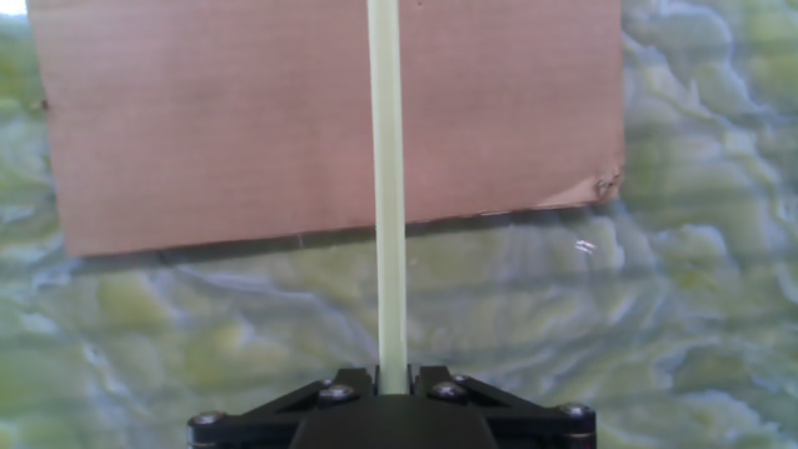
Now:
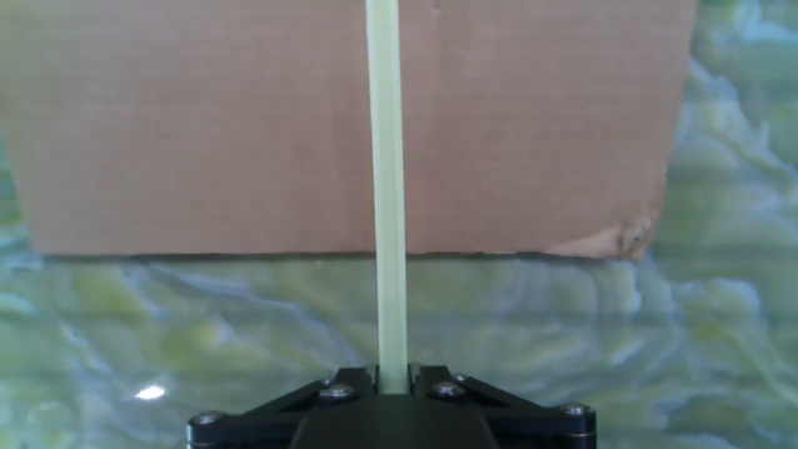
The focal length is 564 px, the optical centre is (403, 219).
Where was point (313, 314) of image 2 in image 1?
[330, 302]
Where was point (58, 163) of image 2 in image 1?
[96, 165]
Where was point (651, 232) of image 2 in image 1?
[620, 175]
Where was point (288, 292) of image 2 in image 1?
[305, 281]
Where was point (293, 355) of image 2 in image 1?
[312, 350]
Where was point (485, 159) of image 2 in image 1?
[472, 127]
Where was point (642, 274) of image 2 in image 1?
[620, 226]
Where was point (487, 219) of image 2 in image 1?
[480, 182]
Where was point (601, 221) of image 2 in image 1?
[577, 174]
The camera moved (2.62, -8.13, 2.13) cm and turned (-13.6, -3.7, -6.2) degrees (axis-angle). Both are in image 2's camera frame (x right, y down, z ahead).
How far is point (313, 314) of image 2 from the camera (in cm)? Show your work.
Match in image 1: (330, 302)
Lens distortion: small
Corrected for the turn = (330, 302) rotated by (13.6, 3.7, 6.2) degrees = (366, 161)
Disparity in y = 161 − 314 = -153 px
Pixels from centre = 161 − 219 = -58 px
Depth = (focal length × move down − pixels from centre × move ahead) / disparity = (564 × (-8.13) − (-58) × 2.13) / (-153) = (-4585.32 − (-123.54)) / (-153) = -4461.78 / (-153) = 29.2 cm
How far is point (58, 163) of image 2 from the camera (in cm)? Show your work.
Match in image 1: (96, 165)
Lens distortion: small
Corrected for the turn = (96, 165) rotated by (13.6, 3.7, 6.2) degrees = (140, -4)
Disparity in y = -4 − 163 = -167 px
Pixels from centre = -4 − 219 = -223 px
Depth = (focal length × move down − pixels from centre × move ahead) / disparity = (564 × (-8.13) − (-223) × 2.13) / (-167) = (-4585.32 − (-474.99)) / (-167) = -4110.33 / (-167) = 24.6 cm
